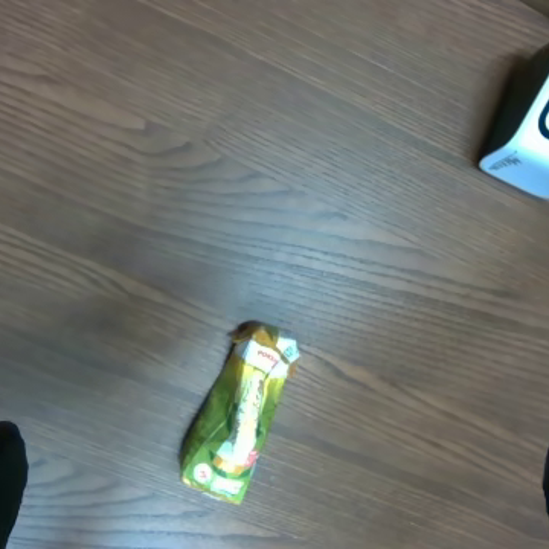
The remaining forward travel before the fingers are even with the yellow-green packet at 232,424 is 220 mm.
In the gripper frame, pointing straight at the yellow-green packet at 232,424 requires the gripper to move down.
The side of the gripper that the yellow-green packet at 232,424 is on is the left.
